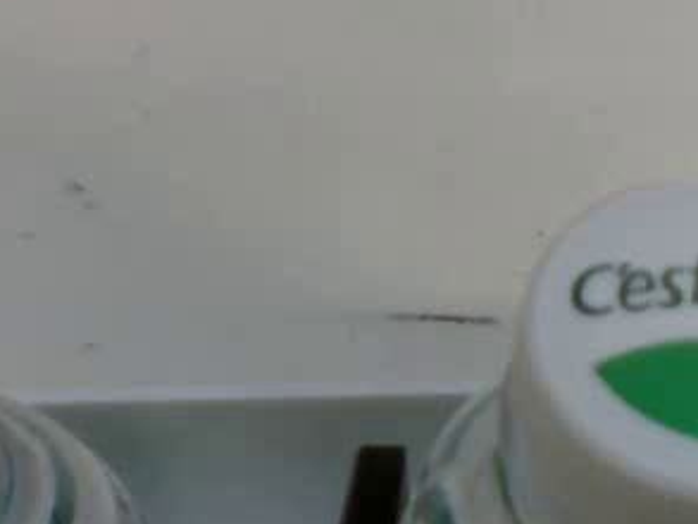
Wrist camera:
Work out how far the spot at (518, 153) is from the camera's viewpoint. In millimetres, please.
389 mm

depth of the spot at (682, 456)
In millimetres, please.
122 mm

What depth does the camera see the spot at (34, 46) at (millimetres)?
418 mm

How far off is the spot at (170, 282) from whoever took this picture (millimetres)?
372 mm

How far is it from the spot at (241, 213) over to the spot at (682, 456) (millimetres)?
268 mm

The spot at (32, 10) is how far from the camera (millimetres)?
425 mm

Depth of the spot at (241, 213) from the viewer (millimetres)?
383 mm

